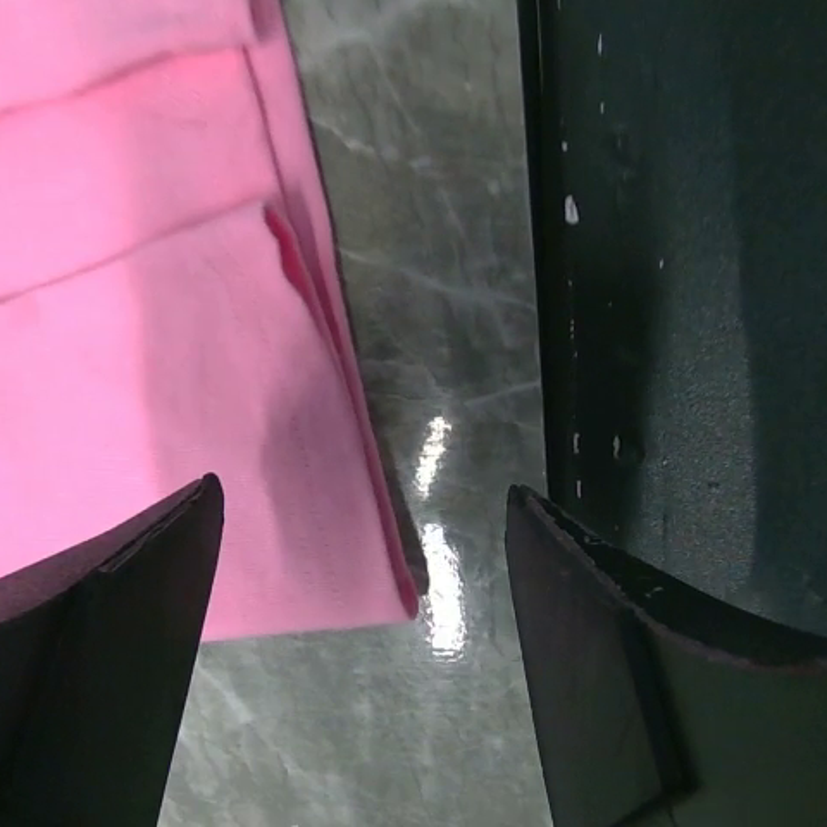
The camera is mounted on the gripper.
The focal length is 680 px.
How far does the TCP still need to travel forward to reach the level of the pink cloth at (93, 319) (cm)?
5.6 cm
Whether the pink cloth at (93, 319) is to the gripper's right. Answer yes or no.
No
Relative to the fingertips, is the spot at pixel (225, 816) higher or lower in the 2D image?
Lower
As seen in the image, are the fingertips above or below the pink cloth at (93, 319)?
Below
